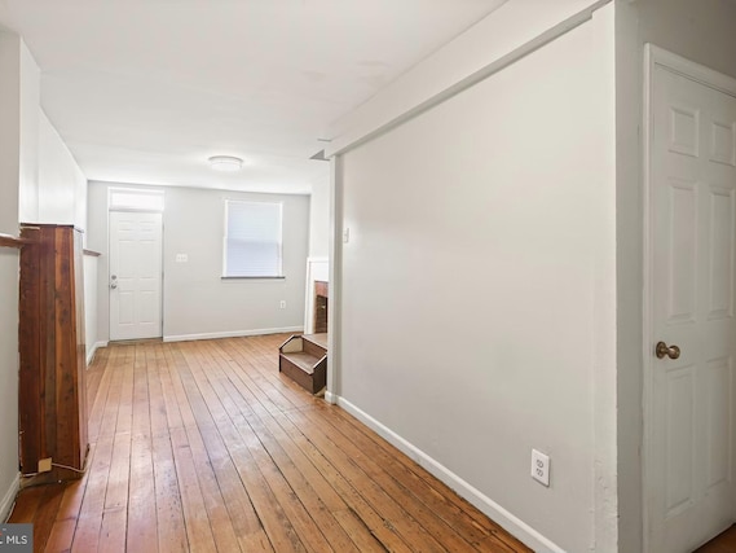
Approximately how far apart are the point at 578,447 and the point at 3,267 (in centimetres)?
284

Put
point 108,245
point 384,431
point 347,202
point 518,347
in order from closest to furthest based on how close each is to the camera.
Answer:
point 518,347 < point 384,431 < point 347,202 < point 108,245

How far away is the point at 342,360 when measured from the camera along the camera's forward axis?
12.2ft

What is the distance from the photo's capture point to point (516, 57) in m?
1.94

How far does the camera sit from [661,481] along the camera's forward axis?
5.62 ft

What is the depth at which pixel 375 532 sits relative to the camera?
196cm

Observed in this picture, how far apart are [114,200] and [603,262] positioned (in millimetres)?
6544

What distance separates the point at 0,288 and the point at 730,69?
3.67 metres

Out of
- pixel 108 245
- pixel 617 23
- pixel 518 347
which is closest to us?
pixel 617 23

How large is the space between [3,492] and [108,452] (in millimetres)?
723

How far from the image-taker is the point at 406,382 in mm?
2791

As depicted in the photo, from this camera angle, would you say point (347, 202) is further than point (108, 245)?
No

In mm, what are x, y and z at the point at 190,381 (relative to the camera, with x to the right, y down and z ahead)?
(-1911, 1129, 4351)

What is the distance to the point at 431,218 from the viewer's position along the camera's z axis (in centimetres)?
254

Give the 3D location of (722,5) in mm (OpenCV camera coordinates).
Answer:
(1610, -1230, 1905)

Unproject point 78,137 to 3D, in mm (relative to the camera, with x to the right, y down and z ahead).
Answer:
(-2812, -1342, 3889)

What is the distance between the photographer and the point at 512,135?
78.1 inches

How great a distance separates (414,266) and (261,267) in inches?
192

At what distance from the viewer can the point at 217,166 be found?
4762 millimetres

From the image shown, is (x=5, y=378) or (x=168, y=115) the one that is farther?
(x=168, y=115)

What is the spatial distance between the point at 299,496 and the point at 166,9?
2.58m

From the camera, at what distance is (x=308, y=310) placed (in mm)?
6114

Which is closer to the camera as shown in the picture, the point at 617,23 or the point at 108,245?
the point at 617,23
